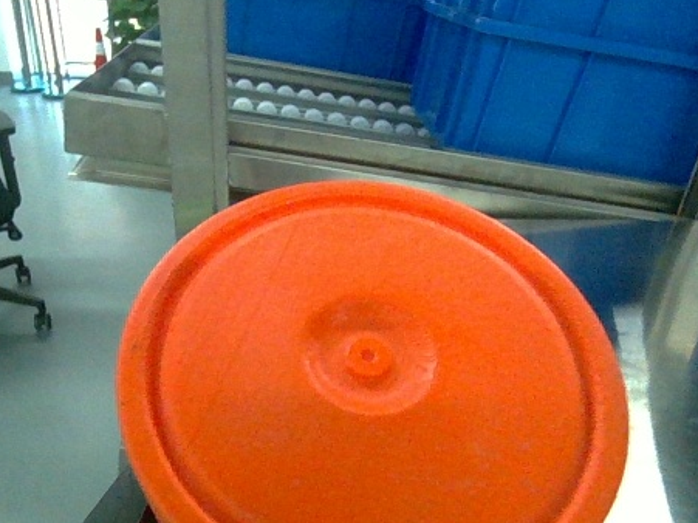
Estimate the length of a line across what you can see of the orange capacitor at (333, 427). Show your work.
Actual span ~ 4.9 cm
Opposite edges: (155, 512), (589, 308)
Span in the image = sqrt((589 - 155)**2 + (512 - 308)**2) = 480 px
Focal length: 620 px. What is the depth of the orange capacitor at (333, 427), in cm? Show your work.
Distance = focal length * actual span / span in the image = 620 * 4.9 / 480 = 6.3 cm
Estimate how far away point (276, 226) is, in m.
0.065
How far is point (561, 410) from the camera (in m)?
0.062
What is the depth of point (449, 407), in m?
0.061
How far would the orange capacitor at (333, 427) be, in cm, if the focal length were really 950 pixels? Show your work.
Distance = focal length * actual span / span in the image = 950 * 4.9 / 480 = 9.7 cm
